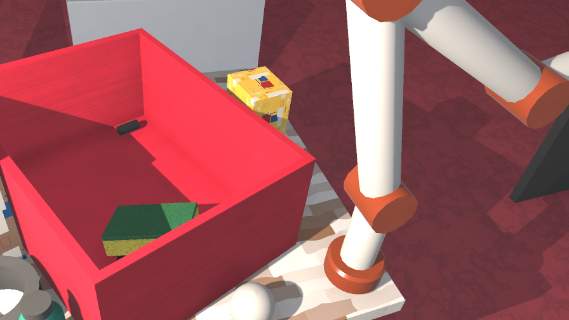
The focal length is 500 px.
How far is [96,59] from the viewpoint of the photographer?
0.781 m

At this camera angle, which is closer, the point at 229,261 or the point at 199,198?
the point at 229,261

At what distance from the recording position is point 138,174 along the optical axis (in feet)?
2.630

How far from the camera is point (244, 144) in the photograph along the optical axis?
2.349ft

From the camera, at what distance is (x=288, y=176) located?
0.604 metres

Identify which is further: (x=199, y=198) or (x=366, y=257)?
(x=199, y=198)

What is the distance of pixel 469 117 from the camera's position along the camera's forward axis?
2224 millimetres

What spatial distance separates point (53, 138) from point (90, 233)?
202 mm

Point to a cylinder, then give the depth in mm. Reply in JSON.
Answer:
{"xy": [127, 127], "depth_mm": 863}

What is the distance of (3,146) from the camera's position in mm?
751

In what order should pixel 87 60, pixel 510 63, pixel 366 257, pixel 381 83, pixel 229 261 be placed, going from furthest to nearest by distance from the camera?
1. pixel 87 60
2. pixel 366 257
3. pixel 229 261
4. pixel 510 63
5. pixel 381 83

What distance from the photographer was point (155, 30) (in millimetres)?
1804

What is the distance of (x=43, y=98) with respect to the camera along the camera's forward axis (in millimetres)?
754

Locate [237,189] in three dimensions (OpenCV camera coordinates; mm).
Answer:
(-74, 46, 780)

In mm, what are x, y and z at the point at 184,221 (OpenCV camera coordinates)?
(-131, 81, 652)

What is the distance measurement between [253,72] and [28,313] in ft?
1.404

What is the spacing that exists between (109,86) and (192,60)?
115.0cm

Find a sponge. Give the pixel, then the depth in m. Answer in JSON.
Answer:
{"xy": [143, 225], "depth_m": 0.652}

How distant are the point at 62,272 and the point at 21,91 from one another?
1.048 ft

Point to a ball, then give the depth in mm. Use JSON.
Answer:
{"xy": [252, 303], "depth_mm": 594}
